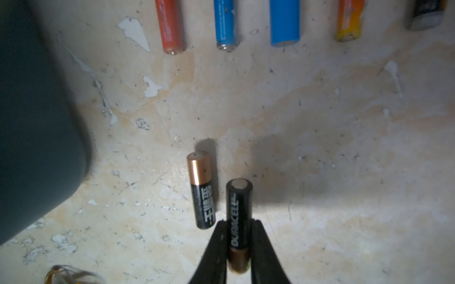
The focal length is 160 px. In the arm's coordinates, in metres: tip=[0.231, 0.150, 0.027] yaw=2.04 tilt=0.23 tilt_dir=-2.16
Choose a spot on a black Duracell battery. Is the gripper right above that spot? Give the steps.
Black Duracell battery: pixel (238, 209)
Going straight down, the gripper lands at: (232, 230)
Gap right in the picture ~ 0.004 m
Gap up in the picture ~ 0.024 m
Picture right, in the arm's axes = (cos(yaw), sin(yaw)) = (cos(2.04), sin(2.04)) = (-0.452, 0.892)
Picture up, in the arm's axes = (-sin(yaw), cos(yaw)) = (-0.892, -0.452)
Move = gap right * picture right + gap up * picture up = 0.004 * (-0.452, 0.892) + 0.024 * (-0.892, -0.452) = (-0.023, -0.007) m
Goal = tip + move = (0.231, 0.150) + (-0.023, -0.007) = (0.208, 0.143) m
Distance to move = sqrt((-0.023)**2 + (-0.007)**2) = 0.024 m
Lined up (within 0.02 m)? 0.024 >= 0.02, so no
